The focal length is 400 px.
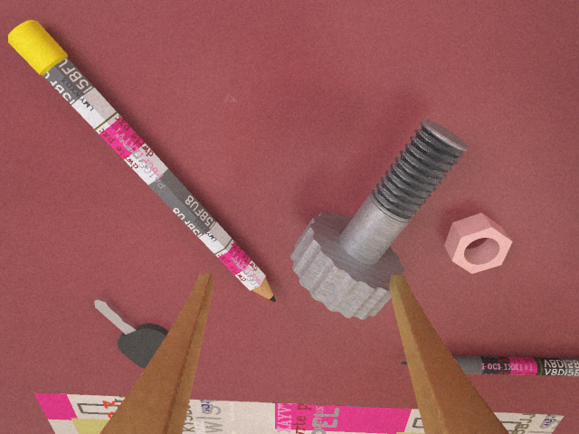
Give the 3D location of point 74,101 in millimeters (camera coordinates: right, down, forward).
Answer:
(-67, -36, 124)

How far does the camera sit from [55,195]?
0.154 meters

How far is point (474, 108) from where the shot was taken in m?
0.131

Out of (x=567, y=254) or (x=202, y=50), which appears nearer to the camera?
(x=202, y=50)

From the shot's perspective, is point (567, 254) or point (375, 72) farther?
point (567, 254)

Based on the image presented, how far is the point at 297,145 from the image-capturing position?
14.0 centimetres

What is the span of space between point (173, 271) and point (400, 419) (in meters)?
0.157

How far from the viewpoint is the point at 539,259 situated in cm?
16.4

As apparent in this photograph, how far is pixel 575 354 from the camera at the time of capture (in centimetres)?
19.5

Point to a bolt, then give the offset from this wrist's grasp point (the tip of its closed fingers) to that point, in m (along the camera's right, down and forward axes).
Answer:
(357,250), offset (0.019, -0.009, 0.005)

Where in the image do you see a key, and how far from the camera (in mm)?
(133, 334), 191 mm

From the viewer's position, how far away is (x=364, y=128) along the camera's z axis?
0.136m

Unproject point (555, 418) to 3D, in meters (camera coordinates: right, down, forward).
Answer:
(0.149, 0.113, 0.224)

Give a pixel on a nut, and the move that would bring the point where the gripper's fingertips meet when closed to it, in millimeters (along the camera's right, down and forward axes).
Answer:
[482,252], offset (72, -6, 31)

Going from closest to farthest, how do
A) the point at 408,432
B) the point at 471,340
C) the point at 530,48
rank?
the point at 530,48 → the point at 471,340 → the point at 408,432

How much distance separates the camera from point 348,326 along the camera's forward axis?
0.620 feet

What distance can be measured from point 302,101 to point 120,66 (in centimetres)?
5.9

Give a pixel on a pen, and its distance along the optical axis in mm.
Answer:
(517, 365), 191 mm

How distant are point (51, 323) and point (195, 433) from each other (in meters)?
0.111

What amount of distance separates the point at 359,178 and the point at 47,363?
19.0 cm

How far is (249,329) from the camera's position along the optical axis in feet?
0.629

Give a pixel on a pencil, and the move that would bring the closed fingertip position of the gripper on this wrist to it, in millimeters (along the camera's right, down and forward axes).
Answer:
(132, 149), offset (-56, -42, 5)
